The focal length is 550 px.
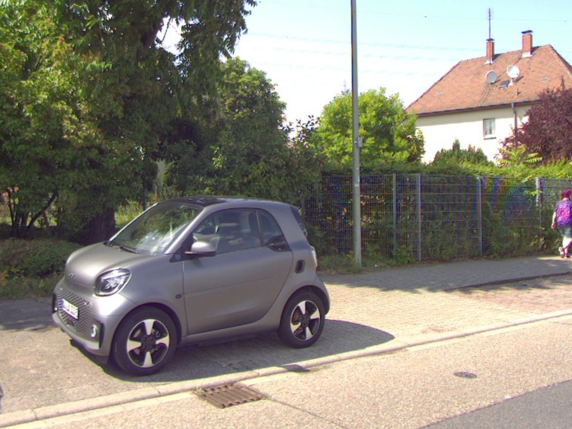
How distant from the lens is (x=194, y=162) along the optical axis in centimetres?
1020

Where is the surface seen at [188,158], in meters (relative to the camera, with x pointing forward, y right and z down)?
(10.39, -1.87, -1.02)

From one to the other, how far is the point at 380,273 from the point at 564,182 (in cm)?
922

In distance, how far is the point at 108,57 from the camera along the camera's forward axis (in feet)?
31.1

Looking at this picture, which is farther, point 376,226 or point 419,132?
point 419,132

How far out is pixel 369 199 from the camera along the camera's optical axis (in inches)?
534

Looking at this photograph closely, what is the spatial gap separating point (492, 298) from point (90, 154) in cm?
687

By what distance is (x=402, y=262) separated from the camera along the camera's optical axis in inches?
492

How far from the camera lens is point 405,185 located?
523 inches

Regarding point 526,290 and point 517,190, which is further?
point 517,190

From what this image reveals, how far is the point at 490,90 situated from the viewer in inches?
1483

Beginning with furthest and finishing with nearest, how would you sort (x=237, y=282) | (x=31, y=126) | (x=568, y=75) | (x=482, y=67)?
(x=482, y=67), (x=568, y=75), (x=31, y=126), (x=237, y=282)

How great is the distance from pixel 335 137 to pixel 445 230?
1965cm

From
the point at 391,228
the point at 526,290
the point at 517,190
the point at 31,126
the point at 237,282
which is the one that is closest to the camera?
the point at 237,282

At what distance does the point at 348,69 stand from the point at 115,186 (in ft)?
17.0

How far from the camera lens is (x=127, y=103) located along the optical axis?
10.1 m

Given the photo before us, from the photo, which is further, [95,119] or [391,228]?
[391,228]

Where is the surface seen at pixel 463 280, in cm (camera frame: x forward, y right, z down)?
(1048, 310, 111)

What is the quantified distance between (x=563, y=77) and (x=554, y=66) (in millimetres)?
1673

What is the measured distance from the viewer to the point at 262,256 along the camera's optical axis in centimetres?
569

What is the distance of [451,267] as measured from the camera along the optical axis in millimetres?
11870

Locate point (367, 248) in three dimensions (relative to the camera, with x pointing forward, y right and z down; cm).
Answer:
(1246, 173, 69)

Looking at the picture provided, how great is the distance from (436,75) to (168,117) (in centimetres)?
3476
